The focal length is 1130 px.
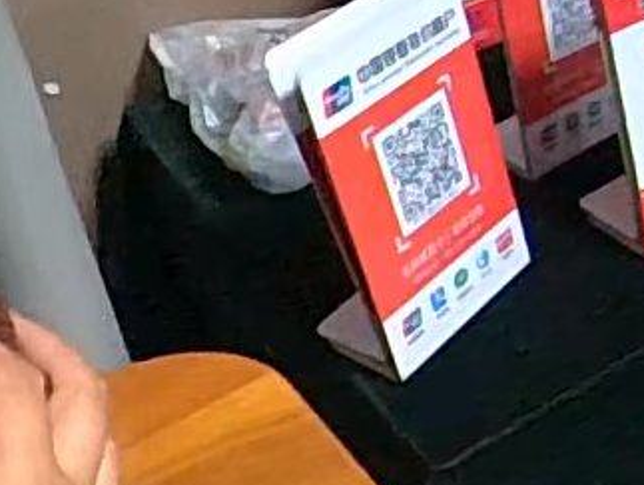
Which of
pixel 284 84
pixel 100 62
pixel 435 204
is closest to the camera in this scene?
pixel 284 84

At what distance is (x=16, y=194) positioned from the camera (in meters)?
0.547

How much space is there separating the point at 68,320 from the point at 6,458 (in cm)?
27.4

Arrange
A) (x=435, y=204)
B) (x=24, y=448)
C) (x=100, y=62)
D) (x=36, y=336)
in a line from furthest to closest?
(x=100, y=62), (x=435, y=204), (x=36, y=336), (x=24, y=448)

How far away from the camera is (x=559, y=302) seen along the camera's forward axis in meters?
1.255

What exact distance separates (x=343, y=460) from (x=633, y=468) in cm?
83.4

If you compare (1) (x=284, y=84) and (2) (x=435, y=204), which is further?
(2) (x=435, y=204)

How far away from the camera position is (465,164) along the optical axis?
1.853ft

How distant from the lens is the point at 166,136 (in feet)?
2.475

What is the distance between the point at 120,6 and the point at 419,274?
0.372m

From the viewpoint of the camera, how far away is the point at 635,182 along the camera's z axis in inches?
23.20

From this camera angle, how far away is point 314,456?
0.528 m

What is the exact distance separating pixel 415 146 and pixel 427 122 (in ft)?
0.047

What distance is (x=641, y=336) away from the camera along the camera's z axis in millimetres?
1225

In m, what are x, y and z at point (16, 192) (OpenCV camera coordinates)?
(-0.144, -0.024, 0.547)

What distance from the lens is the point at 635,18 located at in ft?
1.830

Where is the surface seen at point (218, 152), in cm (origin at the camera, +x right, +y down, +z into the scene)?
(-6.4, -5.6, 70.3)

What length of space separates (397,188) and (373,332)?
0.234 feet

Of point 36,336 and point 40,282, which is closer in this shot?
point 36,336

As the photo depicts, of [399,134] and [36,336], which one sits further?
[399,134]

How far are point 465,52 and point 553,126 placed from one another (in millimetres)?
128

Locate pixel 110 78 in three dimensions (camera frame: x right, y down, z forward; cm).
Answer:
(-15.4, -12.0, 83.5)
